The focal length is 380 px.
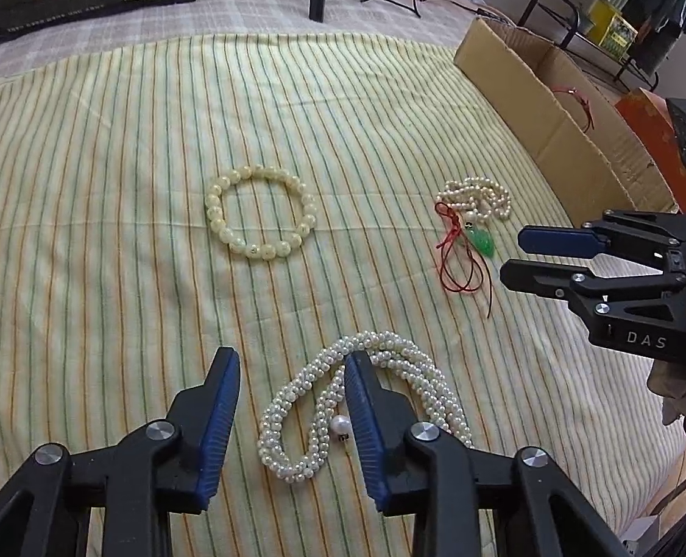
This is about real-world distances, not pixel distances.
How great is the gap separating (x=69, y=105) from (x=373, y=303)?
9.13 inches

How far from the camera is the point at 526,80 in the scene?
0.879 feet

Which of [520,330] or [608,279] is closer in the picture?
[608,279]

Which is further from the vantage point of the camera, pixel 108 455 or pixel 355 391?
pixel 355 391

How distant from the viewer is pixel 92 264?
148mm

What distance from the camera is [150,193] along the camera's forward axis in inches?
6.79

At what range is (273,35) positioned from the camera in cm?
27.0

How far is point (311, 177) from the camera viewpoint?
0.211 meters

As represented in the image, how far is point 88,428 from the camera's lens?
0.388 ft

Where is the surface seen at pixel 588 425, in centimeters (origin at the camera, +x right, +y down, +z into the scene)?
(16.7, 9.7, 19.6)

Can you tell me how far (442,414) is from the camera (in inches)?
6.63

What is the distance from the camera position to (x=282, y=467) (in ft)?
0.441

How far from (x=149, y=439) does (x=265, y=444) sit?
0.273ft

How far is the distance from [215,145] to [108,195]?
0.228ft

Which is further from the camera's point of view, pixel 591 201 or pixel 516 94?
pixel 516 94

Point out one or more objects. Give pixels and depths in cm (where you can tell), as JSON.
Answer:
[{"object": "white pearl necklace", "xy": [306, 423]}, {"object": "cream bead bracelet", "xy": [261, 214]}, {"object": "striped cloth", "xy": [44, 246], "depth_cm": 14.2}]

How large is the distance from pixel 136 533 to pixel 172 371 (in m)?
0.110

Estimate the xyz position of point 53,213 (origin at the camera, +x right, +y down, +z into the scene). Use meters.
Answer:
(-0.148, -0.033, 0.149)
